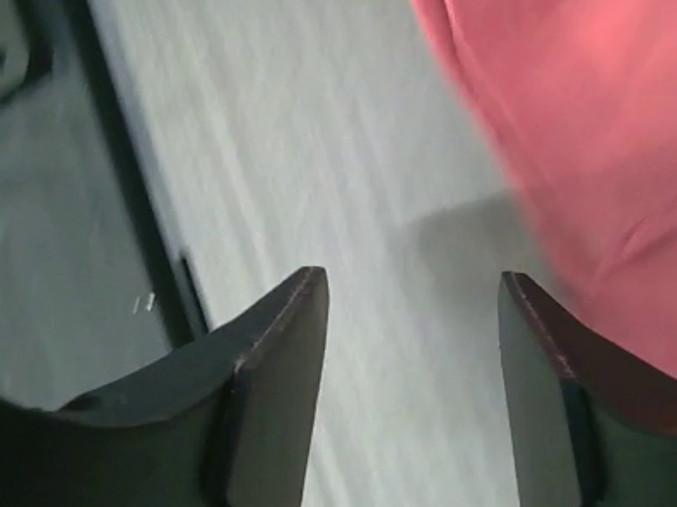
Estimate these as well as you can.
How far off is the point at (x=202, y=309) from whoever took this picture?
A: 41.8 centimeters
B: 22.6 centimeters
B: 22.6 centimeters
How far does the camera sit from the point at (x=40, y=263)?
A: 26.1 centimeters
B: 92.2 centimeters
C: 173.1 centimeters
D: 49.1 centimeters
A: 26.1 centimeters
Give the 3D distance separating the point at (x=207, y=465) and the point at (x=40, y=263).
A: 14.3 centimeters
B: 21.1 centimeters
B: 21.1 centimeters
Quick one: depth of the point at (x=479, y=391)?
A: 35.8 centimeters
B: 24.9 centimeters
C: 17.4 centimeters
C: 17.4 centimeters
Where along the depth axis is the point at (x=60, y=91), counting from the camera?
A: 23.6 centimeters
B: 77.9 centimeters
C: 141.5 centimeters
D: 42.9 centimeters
A: 23.6 centimeters
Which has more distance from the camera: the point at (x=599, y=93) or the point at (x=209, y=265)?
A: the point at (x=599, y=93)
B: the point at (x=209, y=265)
B: the point at (x=209, y=265)
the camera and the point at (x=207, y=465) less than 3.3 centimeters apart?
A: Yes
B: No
B: No
